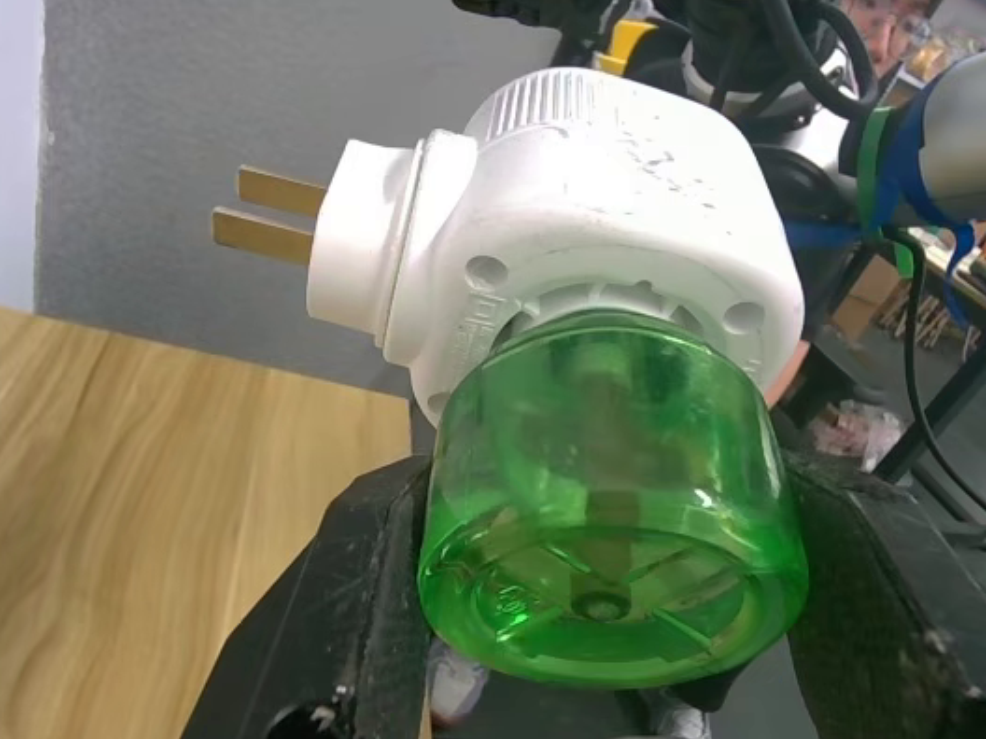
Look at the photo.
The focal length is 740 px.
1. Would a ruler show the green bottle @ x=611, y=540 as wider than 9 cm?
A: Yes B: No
B
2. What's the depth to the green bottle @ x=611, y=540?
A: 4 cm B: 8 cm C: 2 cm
B
